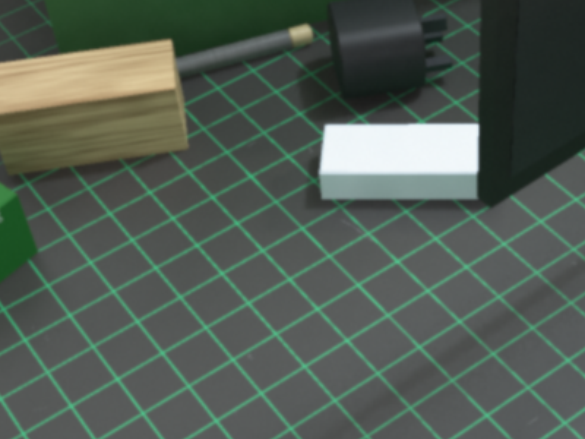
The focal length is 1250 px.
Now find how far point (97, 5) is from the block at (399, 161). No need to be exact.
Approximately 18 centimetres.
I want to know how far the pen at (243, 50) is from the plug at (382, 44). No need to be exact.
~9 centimetres
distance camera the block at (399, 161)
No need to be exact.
Approximately 57 centimetres.
